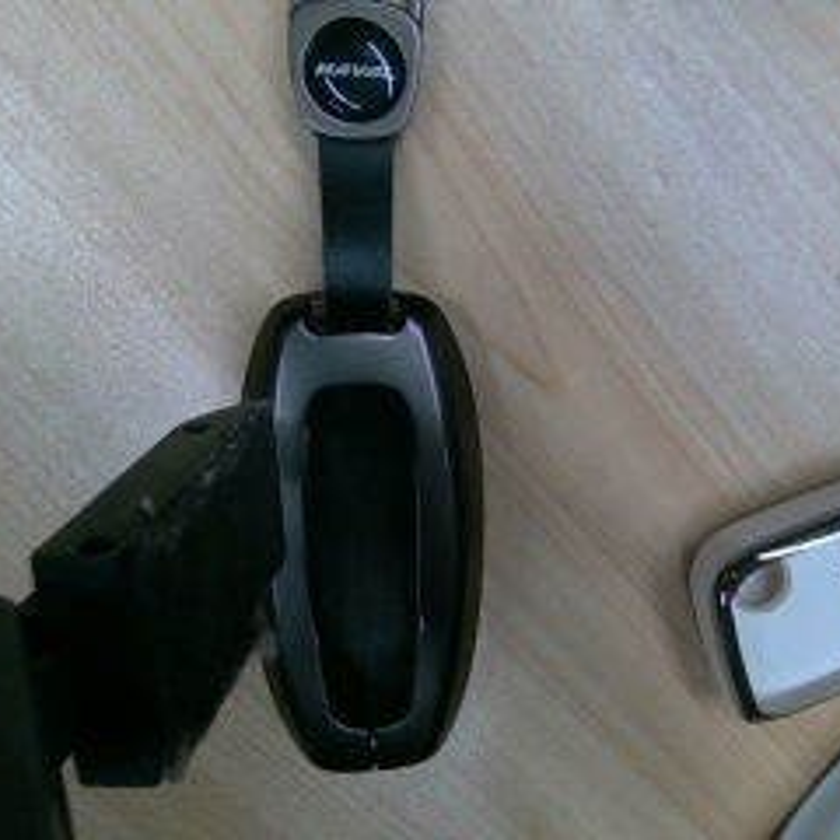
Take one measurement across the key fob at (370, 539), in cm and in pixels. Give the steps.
True size ≈ 7.6 cm
Edges: (357, 334), (385, 763)
Apparent size = √((385 - 357)² + (763 - 334)²) = 430 px
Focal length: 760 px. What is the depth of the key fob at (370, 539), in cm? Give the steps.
Distance = focal length · true size / apparent size = 760 · 7.6 / 430 = 13.4 cm
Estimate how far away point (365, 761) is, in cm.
13.4
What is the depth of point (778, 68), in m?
0.135
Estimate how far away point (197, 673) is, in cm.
7.3
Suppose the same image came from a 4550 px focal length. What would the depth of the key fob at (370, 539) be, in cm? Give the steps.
Distance = focal length · true size / apparent size = 4550 · 7.6 / 430 = 80.4 cm
